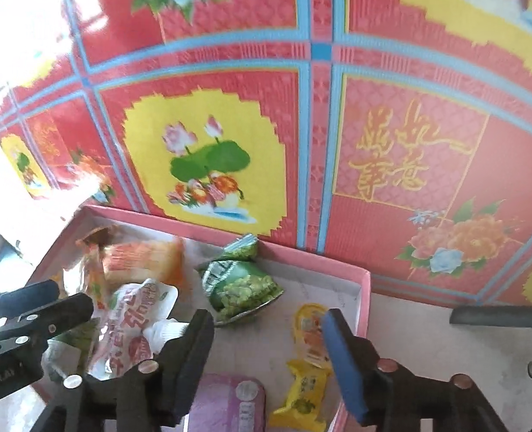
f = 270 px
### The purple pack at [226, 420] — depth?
About 4.4 in

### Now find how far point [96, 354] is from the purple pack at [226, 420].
About 3.6 in

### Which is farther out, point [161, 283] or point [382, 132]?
Point [161, 283]

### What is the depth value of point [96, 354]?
About 5.0 in

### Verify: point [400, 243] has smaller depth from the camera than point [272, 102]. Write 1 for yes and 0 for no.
0

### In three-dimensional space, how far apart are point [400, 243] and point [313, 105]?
About 3.8 in

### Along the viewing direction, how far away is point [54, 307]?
About 4.2 in

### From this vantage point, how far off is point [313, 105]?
About 4.2 in

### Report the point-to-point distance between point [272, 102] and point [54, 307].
About 6.2 in

